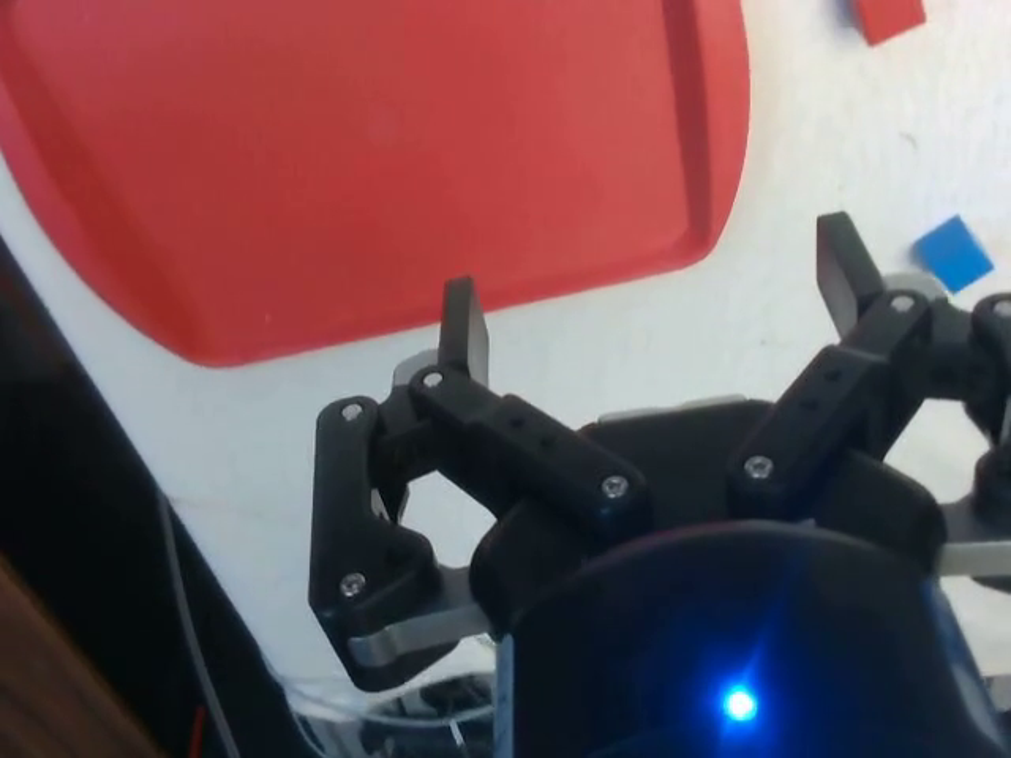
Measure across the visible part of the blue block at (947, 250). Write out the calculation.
Real size ≈ 4.0 cm
Opposite edges: (933, 229), (969, 283)
Apparent size = √((969 − 933)² + (283 − 229)²) = 65 px
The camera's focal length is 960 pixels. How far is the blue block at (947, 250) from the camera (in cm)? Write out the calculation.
Depth = focal length × real size / apparent size = 960 × 4.0 / 65 = 59.1 cm
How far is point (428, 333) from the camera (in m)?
0.636
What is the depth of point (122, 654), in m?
1.277
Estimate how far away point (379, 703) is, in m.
0.966
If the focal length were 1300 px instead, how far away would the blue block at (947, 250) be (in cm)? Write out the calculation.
Depth = focal length × real size / apparent size = 1300 × 4.0 / 65 = 80.0 cm
